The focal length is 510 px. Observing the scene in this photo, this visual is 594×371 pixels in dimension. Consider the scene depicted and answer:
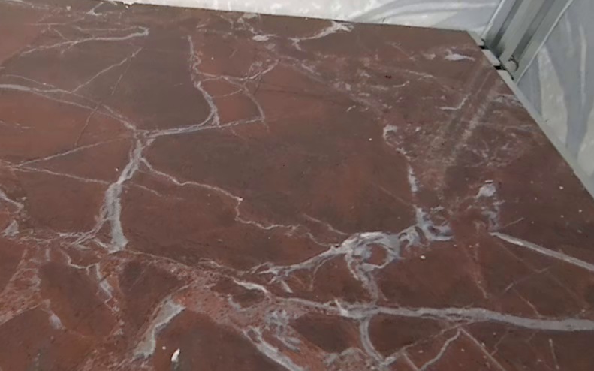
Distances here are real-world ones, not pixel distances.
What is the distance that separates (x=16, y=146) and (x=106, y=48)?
0.107 meters

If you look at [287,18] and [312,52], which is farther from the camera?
[287,18]

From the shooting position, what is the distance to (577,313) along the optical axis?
27.3 centimetres

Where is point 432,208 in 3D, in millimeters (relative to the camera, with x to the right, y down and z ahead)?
(68, 13, 299)

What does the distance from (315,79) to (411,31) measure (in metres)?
0.119

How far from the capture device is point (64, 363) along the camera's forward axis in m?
0.176

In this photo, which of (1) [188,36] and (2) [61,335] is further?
(1) [188,36]

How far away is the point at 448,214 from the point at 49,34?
10.64 inches

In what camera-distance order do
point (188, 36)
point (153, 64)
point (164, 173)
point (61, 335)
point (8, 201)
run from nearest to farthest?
point (61, 335)
point (8, 201)
point (164, 173)
point (153, 64)
point (188, 36)

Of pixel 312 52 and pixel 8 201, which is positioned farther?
pixel 312 52

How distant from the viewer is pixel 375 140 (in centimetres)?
33.0

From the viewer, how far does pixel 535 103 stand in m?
0.501

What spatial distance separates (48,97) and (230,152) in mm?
112

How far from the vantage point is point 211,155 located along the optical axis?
0.281 m

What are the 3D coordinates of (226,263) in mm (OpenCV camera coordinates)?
(-34, 34, 233)

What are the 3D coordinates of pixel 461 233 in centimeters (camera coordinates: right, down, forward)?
(8.0, 2.5, 29.2)

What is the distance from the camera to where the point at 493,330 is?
25.1 centimetres

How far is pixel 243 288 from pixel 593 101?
343 mm

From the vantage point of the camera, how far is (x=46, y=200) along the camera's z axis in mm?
227

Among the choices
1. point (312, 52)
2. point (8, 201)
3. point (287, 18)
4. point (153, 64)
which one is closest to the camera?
point (8, 201)

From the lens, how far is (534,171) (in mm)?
346

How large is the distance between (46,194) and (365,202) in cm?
16.7

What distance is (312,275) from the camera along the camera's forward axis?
0.795 ft
